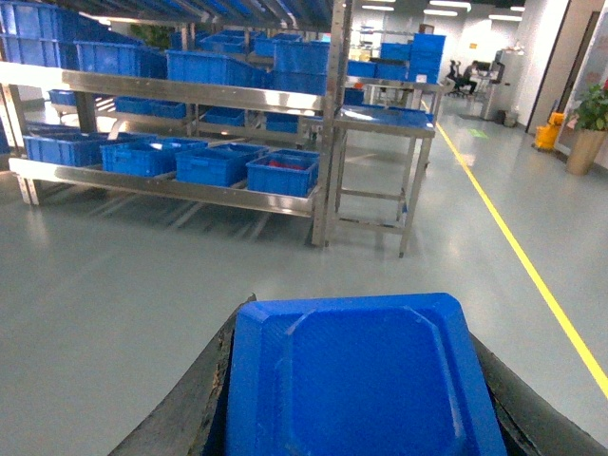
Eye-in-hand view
Say the depth of the spot at (446, 313). Round it. Answer: 3 in or so.
Estimate the camera's range to the spot at (390, 315). Round it. Answer: Close to 3 in.
What's the distance from my viewpoint to the spot at (348, 360)? Round it. Answer: Somewhere near 3 in.
Depth of the spot at (422, 322) from the viewer? Round it. Answer: Approximately 3 in.
What is the distance between the camera and the spot at (307, 313)? Round it. Answer: About 3 in.
